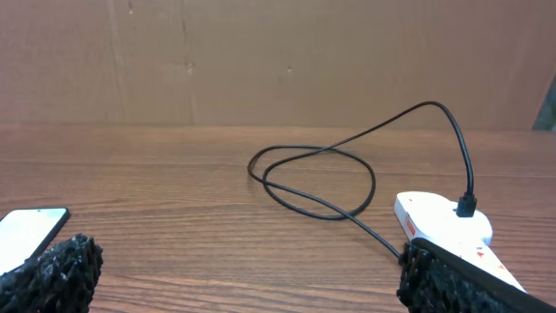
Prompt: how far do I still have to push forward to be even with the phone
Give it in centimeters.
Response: Approximately 20.2 centimetres

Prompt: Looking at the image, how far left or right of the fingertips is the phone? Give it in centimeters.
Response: 26.6 centimetres left

